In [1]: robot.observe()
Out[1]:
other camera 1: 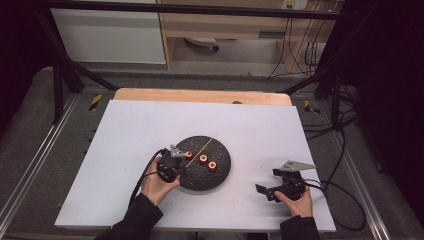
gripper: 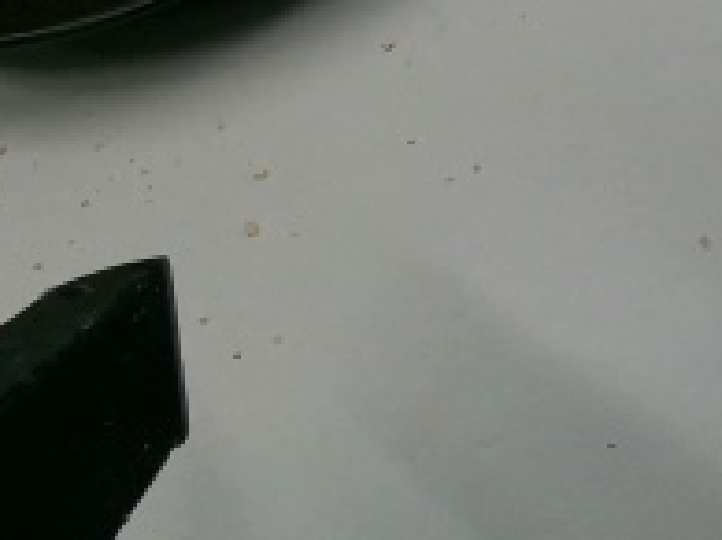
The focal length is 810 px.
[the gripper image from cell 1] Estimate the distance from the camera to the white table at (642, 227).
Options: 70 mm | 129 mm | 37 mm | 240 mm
129 mm
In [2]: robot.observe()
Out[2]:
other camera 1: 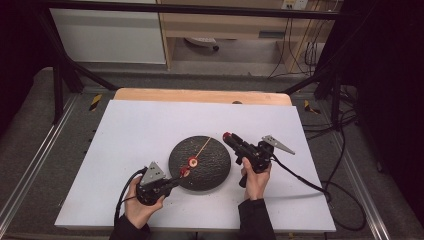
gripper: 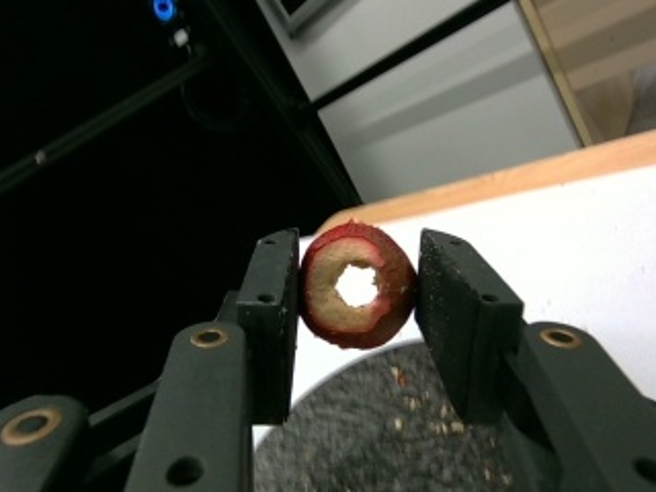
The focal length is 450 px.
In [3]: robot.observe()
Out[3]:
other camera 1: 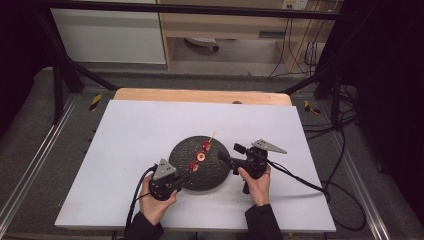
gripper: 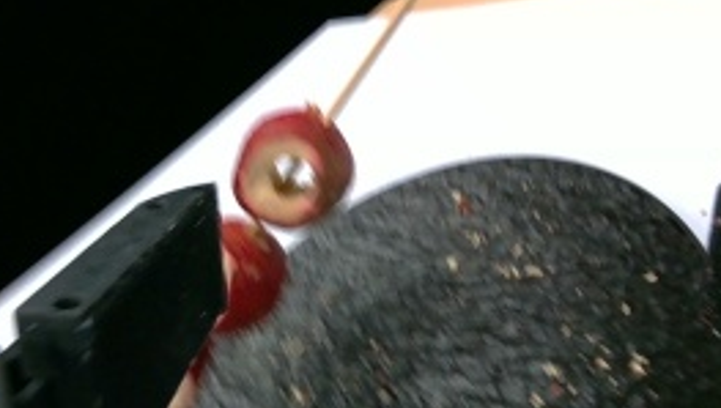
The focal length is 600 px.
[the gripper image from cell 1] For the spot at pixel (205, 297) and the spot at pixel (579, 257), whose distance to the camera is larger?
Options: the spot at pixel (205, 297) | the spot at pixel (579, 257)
the spot at pixel (205, 297)
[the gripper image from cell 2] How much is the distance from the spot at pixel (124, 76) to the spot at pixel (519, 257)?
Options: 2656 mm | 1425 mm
1425 mm
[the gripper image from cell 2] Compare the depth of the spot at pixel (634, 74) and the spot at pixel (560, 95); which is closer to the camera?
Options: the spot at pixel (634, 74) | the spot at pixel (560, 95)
the spot at pixel (560, 95)
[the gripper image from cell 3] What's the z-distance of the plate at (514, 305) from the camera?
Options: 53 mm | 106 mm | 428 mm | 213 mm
213 mm
